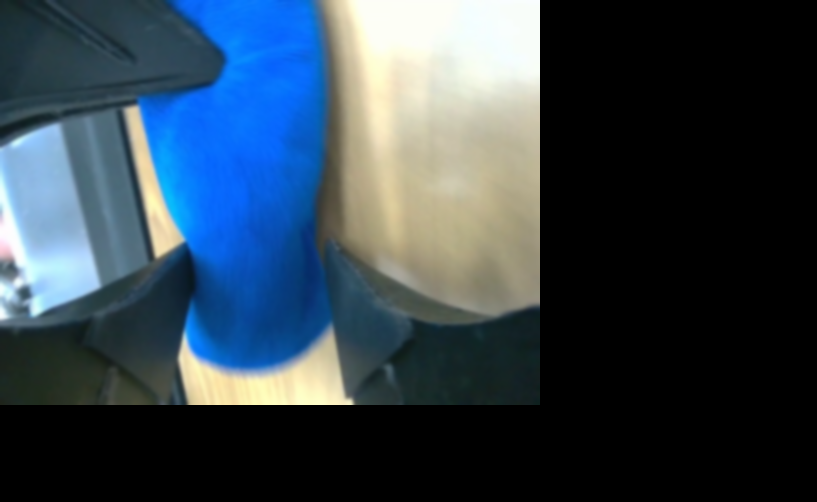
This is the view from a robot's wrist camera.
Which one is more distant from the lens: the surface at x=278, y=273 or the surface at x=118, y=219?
surface at x=118, y=219
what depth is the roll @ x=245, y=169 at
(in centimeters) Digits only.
12.4
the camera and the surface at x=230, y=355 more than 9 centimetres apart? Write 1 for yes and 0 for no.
1
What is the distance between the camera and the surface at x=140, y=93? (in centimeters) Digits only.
12.1
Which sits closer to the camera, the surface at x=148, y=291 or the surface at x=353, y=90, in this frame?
surface at x=148, y=291
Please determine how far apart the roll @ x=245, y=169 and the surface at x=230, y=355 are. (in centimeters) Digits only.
7.8
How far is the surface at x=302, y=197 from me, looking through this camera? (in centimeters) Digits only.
13.1
